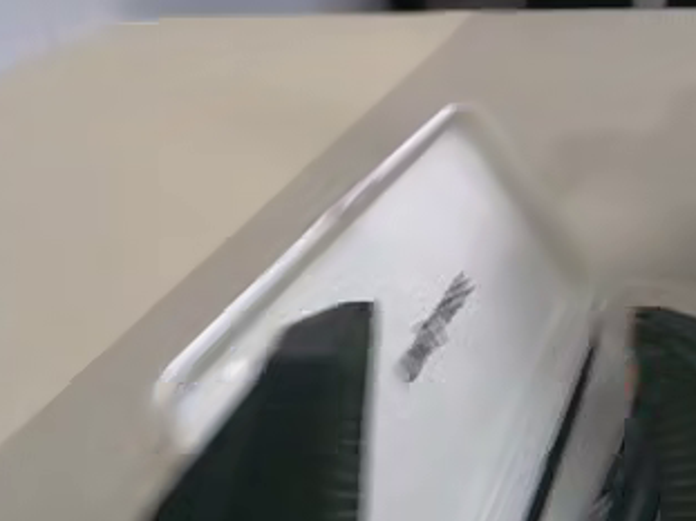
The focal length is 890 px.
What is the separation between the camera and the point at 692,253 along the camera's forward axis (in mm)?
365

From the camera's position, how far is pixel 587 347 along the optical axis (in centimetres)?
30.0

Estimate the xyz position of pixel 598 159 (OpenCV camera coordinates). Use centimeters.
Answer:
(13.8, -5.6, 47.4)

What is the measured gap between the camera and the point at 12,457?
1.003ft

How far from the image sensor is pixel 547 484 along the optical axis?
24.8 cm

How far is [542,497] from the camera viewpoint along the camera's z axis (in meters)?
0.24

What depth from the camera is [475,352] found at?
0.876 feet

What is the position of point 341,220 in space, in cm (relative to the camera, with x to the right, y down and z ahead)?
(-0.1, -1.1, 24.3)

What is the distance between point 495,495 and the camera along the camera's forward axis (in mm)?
247

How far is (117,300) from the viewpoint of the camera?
400mm

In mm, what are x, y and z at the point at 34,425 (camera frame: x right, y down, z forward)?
(-110, 59, 320)

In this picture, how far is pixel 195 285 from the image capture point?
406 millimetres
